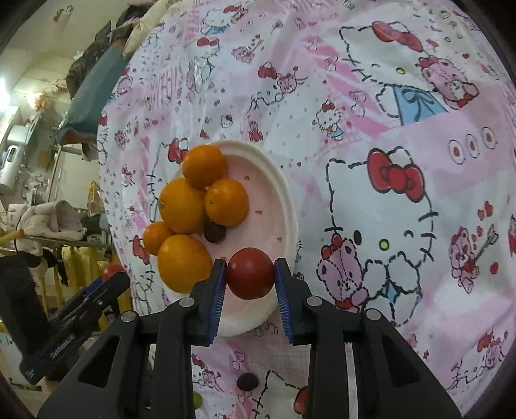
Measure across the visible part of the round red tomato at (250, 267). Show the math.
Actual size ≈ 3.4 cm
Opposite edges: (250, 247), (250, 300)
Apparent size = 300 - 247 = 53 px
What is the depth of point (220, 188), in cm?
17.8
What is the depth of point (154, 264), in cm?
26.1
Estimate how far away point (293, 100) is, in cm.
16.7
